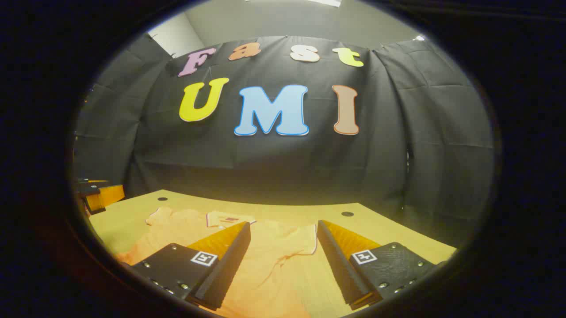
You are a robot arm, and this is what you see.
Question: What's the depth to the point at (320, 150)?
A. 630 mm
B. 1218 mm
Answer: A

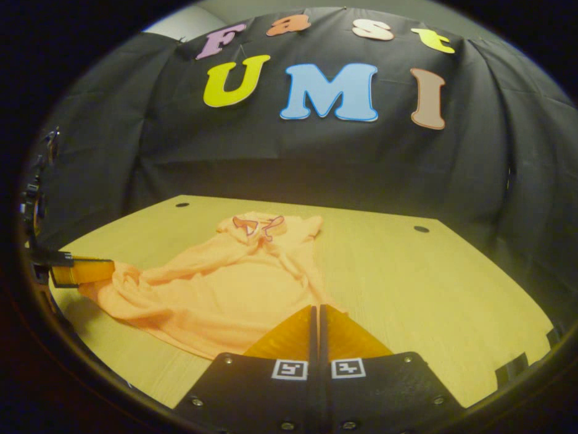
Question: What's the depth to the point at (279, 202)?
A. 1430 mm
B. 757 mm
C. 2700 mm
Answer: B

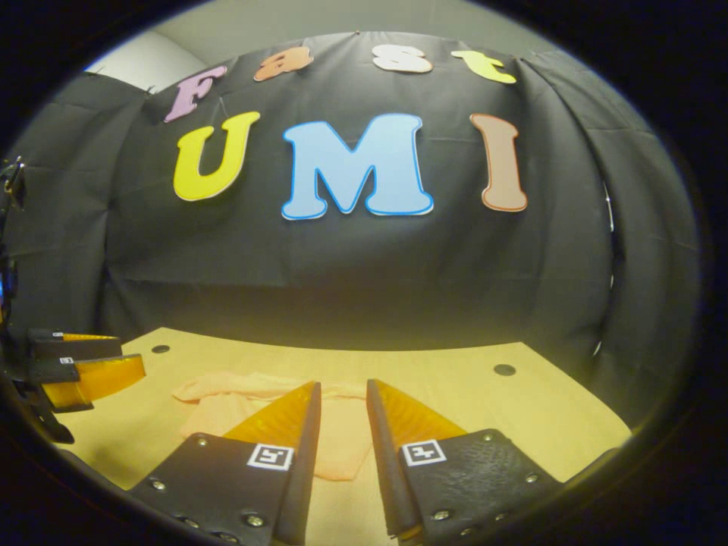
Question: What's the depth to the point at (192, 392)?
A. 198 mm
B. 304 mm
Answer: B

